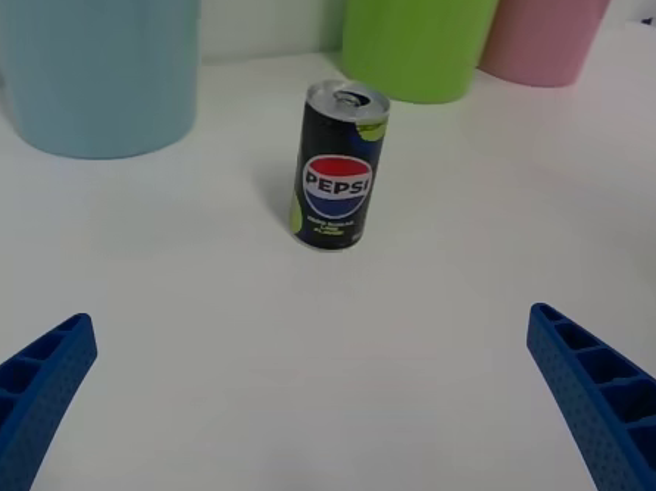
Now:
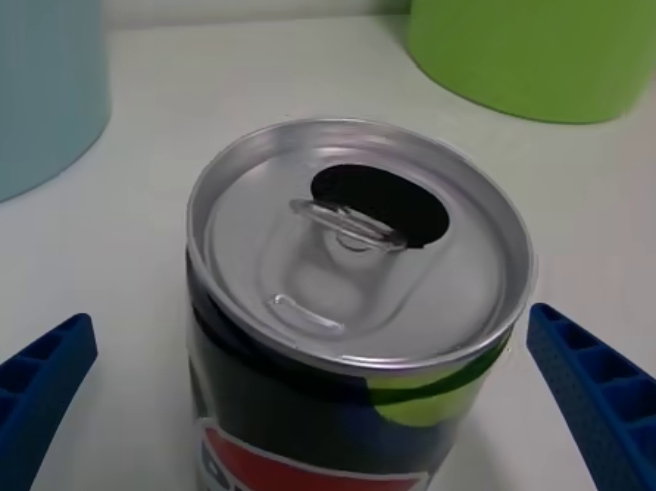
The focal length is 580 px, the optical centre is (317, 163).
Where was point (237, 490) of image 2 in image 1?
[320, 179]
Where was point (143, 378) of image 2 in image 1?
[256, 200]
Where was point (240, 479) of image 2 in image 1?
[321, 173]
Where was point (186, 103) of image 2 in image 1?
[231, 103]
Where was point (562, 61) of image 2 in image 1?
[422, 69]
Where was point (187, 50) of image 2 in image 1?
[220, 77]
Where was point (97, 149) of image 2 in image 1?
[197, 125]
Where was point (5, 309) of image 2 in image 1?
[189, 183]
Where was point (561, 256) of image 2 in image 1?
[425, 155]
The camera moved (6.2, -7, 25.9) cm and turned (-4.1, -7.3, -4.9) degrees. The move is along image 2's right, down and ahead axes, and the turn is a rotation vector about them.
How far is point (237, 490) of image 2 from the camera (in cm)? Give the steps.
In image 1: (320, 179)
Lens distortion: small
Without the rotation = (320, 179) rotated by (4.1, 7.3, 4.9) degrees = (395, 141)
Disparity in y = 141 − 490 = -349 px
Pixels from centre = 141 − 163 = -22 px
Depth = (focal length × move down − pixels from centre × move ahead) ÷ disparity = (580 × (-7) − (-22) × 25.9) ÷ (-349) = (-4060 − (-569.8)) ÷ (-349) = -3490.2 ÷ (-349) = 10.0 cm
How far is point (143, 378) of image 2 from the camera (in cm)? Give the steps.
In image 1: (256, 200)
Lens distortion: small
Without the rotation = (256, 200) rotated by (4.1, 7.3, 4.9) degrees = (329, 156)
Disparity in y = 156 − 378 = -222 px
Pixels from centre = 156 − 163 = -7 px
Depth = (focal length × move down − pixels from centre × move ahead) ÷ disparity = (580 × (-7) − (-7) × 25.9) ÷ (-222) = (-4060 − (-181.3)) ÷ (-222) = -3878.7 ÷ (-222) = 17.5 cm
